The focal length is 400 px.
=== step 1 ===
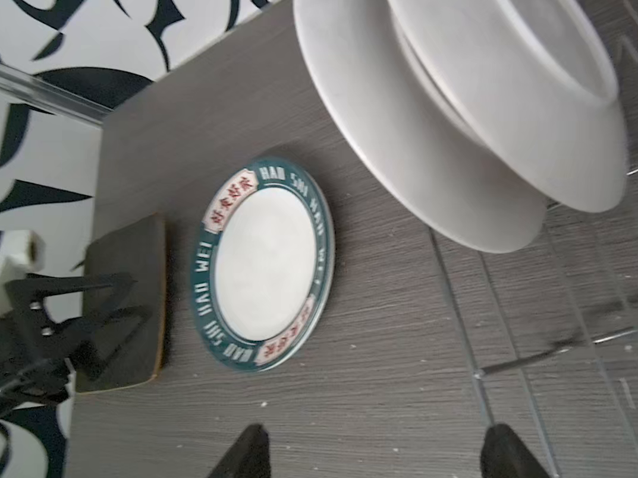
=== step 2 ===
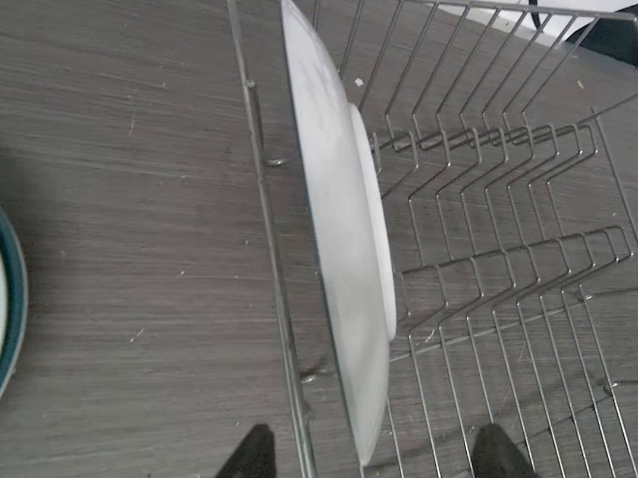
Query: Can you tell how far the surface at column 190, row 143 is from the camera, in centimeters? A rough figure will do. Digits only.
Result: 30
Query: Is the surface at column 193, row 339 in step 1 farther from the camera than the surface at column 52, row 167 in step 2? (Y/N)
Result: Y
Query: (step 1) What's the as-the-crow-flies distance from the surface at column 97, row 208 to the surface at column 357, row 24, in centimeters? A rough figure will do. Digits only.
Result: 67
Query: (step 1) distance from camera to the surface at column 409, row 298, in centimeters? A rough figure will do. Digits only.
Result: 33
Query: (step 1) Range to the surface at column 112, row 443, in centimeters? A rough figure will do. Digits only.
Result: 58
